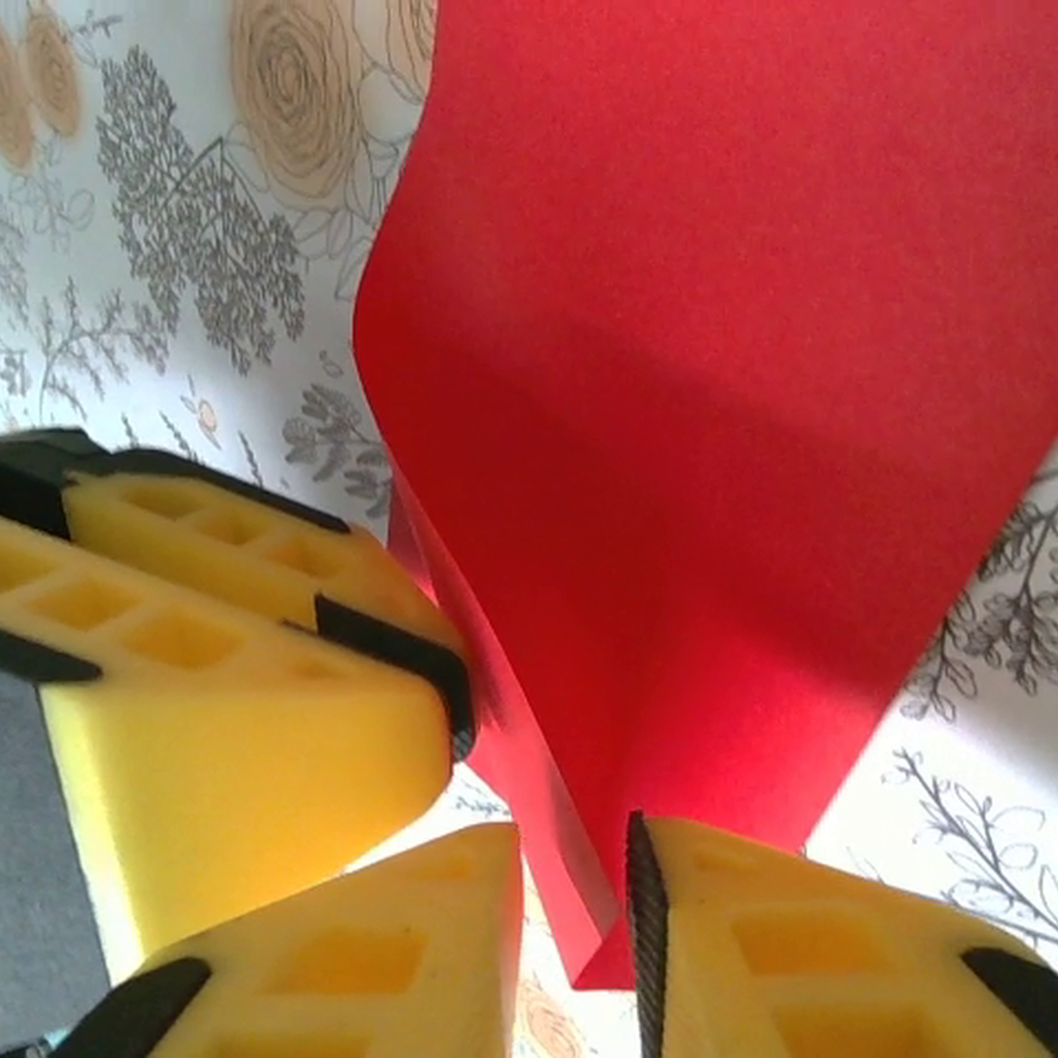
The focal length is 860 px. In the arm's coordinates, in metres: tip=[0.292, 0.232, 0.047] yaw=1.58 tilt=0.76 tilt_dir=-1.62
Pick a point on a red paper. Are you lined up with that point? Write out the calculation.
Red paper: pixel (748, 292)
Going straight down, the gripper lands at: (750, 720)
Gap right in the image ≈ -0.005 m
Gap up in the image ≈ 0.056 m
Image right, in the arm's axes = (cos(yaw), sin(yaw)) = (cos(1.58), sin(1.58)) = (-0.009, 1.000)
Image up, in the arm's axes = (-sin(yaw), cos(yaw)) = (-1.000, -0.009)
Move = gap right × image right + gap up × image up = -0.005 × (-0.009, 1.000) + 0.056 × (-1.000, -0.009) = (-0.056, -0.006) m
New position = tip + move = (0.292, 0.232) + (-0.056, -0.006) = (0.236, 0.226) m
Length of the move = √((-0.056)² + (-0.006)²) = 0.056 m
Lined up (within 0.02 m)? 0.056 ≥ 0.02, so no
